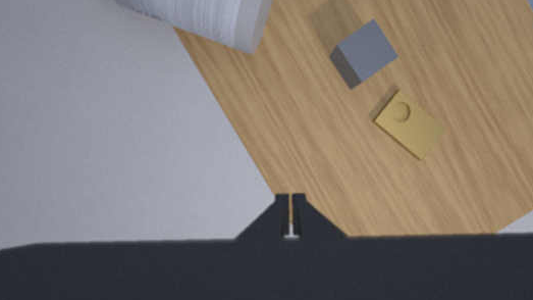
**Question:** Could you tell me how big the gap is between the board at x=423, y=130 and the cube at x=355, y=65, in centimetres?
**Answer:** 3

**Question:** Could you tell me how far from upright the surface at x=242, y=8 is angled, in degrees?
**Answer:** 71

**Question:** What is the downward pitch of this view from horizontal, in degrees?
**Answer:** 89

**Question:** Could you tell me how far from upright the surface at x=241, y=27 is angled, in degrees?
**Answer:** 47

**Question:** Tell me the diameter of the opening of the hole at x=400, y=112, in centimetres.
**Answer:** 2

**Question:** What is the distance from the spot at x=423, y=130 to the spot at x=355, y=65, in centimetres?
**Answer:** 10

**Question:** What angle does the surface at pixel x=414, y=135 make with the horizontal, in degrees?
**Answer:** 0

